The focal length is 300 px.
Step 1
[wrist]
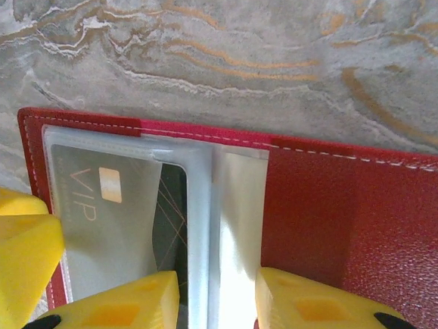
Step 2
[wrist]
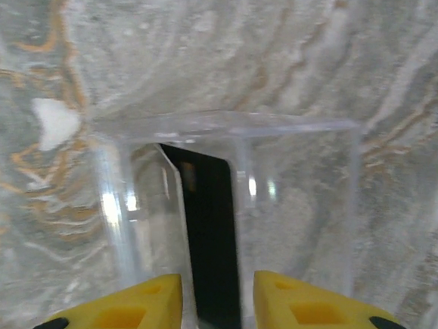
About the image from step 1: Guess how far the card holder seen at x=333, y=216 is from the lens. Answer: The card holder seen at x=333, y=216 lies at roughly 77 mm from the camera.
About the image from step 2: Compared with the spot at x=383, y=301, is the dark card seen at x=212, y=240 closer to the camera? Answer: yes
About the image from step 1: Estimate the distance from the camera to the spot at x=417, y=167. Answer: The spot at x=417, y=167 has a depth from the camera of 67 mm.
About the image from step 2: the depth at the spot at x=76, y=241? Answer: Measured from the camera, the spot at x=76, y=241 is 134 mm away.
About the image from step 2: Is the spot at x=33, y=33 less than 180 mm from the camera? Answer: yes
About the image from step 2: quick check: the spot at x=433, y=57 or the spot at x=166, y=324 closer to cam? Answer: For the spot at x=433, y=57 versus the spot at x=166, y=324, closer to the camera is the spot at x=166, y=324.
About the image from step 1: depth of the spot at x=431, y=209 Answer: The spot at x=431, y=209 has a depth from the camera of 67 mm.
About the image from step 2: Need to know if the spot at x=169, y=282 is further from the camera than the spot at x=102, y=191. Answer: no
